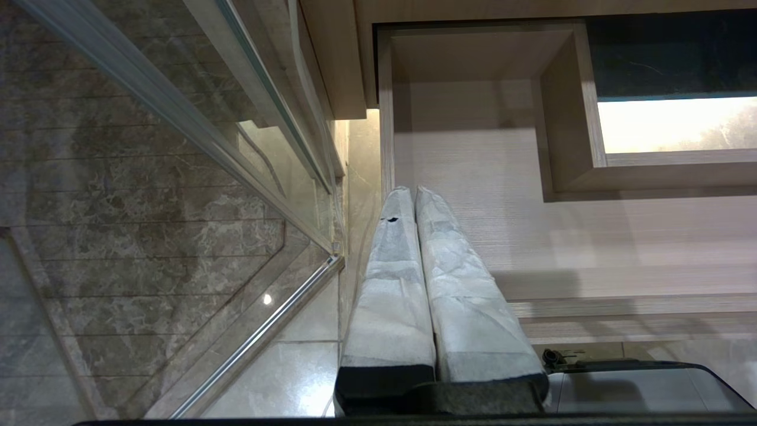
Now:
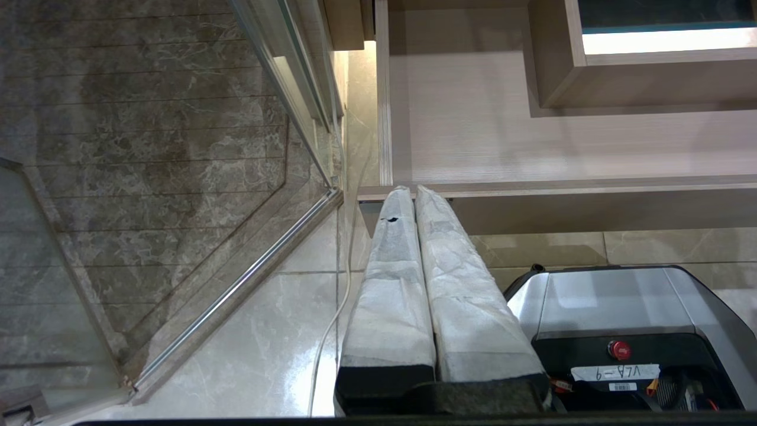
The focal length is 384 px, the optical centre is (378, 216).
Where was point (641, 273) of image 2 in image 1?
[663, 374]
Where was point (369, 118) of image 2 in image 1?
[372, 175]
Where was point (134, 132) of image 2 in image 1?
[127, 190]
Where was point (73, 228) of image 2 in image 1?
[63, 293]
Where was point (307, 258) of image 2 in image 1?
[308, 327]
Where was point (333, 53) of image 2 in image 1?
[334, 121]
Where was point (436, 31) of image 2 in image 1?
[443, 105]
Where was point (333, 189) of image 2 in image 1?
[334, 256]
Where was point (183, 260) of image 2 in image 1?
[178, 329]
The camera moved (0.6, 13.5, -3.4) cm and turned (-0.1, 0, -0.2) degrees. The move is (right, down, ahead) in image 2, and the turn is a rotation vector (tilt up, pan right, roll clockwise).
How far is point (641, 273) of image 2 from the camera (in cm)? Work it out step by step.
In image 1: (663, 374)
Lens distortion: small
Without the rotation = (663, 374) rotated by (0.1, 0, 0.2) degrees = (662, 374)
Disparity in y = 374 - 273 = 101 px
Pixels from centre = 374 - 216 = 158 px
Depth = (focal length * move down - pixels from centre * move ahead) / disparity = (384 * 13.5 - 158 * (-3.4)) / 101 = (5184 - (-537.2)) / 101 = 5721.2 / 101 = 56.6 cm
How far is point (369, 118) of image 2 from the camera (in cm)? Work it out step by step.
In image 1: (372, 175)
Lens distortion: small
Without the rotation = (372, 175) rotated by (0.1, 0, 0.2) degrees = (372, 174)
Disparity in y = 174 - 118 = 56 px
Pixels from centre = 174 - 216 = -42 px
Depth = (focal length * move down - pixels from centre * move ahead) / disparity = (384 * 13.5 - (-42) * (-3.4)) / 56 = (5184 - 142.8) / 56 = 5041.2 / 56 = 90.0 cm
